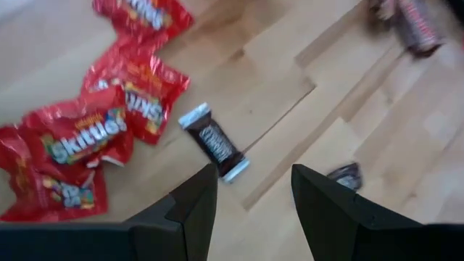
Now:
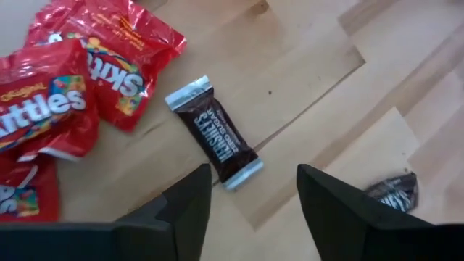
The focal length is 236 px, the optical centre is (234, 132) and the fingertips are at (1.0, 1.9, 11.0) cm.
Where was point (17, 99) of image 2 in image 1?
[85, 127]
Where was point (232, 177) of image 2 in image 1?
[228, 173]
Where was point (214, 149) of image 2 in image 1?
[214, 154]
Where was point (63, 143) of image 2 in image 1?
[115, 154]
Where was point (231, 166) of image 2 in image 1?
[227, 165]
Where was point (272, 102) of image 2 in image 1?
[253, 118]
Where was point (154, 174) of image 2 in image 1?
[172, 173]
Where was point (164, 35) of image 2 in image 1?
[174, 78]
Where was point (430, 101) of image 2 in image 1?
[365, 111]
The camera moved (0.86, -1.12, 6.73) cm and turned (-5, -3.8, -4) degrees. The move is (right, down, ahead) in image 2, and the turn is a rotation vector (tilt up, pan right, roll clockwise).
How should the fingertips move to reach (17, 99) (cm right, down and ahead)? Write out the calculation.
In image 1: (85, 127)
Lens distortion: small
Corrected for the turn = (85, 127) rotated by (5, 3.8, 4) degrees = (106, 97)
Shift in x = 106 - 17 = 89 px
Pixels from centre = 106 - 234 = -128 px
Depth = (focal length * move right - pixels from centre * move ahead) / shift = (236 * 0.86 - (-128) * 6.73) / 89 = (202.96 - (-861.44)) / 89 = 1064.4 / 89 = 12.0 cm
Right of the camera ~ -11.2 cm
Down from the camera ~ -1.7 cm
Offset = (right, down, depth) - fingertips = (-11.2, -1.7, 12.0) - (1.0, 1.9, 11.0) = (-12.2, -3.6, 1.0) cm
Between the fingers? no
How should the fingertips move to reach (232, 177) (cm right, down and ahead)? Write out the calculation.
In image 1: (228, 173)
Lens distortion: small
Corrected for the turn = (228, 173) rotated by (5, 3.8, 4) degrees = (242, 152)
Shift in y = 152 - 177 = -25 px
Pixels from centre = 152 - 132 = 20 px
Depth = (focal length * move down - pixels from centre * move ahead) / shift = (236 * (-1.12) - 20 * 6.73) / (-25) = (-264.32 - 134.6) / (-25) = -398.92 / (-25) = 16.0 cm
Right of the camera = (x - centre x) * depth / focal length = (232 - 234) * 16.0 / 236 = -0.1 cm
Down from the camera = (y - centre y) * depth / focal length = (177 - 132) * 16.0 / 236 = 3.1 cm
Offset = (right, down, depth) - fingertips = (-0.1, 3.1, 16.0) - (1.0, 1.9, 11.0) = (-1.1, 1.2, 5.0) cm
Between the fingers? no
